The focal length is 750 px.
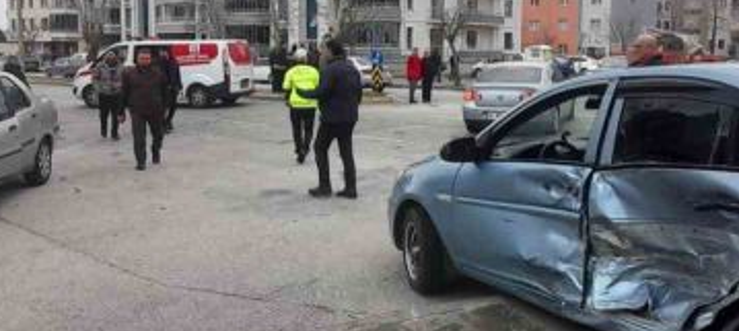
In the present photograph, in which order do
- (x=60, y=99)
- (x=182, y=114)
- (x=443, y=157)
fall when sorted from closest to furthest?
(x=443, y=157)
(x=182, y=114)
(x=60, y=99)

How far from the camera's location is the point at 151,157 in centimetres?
1127

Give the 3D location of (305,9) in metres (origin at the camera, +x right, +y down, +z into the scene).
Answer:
(-4.95, -12.44, 58.63)

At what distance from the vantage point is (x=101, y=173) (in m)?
10.1

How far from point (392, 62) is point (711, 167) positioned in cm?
5058

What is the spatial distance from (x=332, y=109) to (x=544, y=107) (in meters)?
4.01

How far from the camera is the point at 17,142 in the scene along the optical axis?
329 inches

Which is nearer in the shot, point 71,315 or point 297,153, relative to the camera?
point 71,315

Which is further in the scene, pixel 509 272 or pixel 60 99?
pixel 60 99

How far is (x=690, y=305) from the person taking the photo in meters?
2.94

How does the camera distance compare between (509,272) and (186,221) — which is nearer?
(509,272)

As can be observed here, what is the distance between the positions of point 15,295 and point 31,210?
290 centimetres

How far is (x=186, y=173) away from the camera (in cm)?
994

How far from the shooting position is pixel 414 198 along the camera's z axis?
4.84 metres

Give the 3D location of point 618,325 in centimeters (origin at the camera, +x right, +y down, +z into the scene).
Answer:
(110, 70, 332)

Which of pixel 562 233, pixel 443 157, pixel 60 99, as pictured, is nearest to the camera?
pixel 562 233

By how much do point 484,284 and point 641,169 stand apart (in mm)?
1750

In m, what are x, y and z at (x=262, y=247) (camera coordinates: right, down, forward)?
(-0.85, 0.65, 6.20)

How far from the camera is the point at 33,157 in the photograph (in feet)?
29.4

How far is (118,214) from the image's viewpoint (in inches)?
301

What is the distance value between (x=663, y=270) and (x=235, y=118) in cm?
1502

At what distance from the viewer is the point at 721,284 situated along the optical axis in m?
2.78

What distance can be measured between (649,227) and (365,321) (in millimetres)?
1852
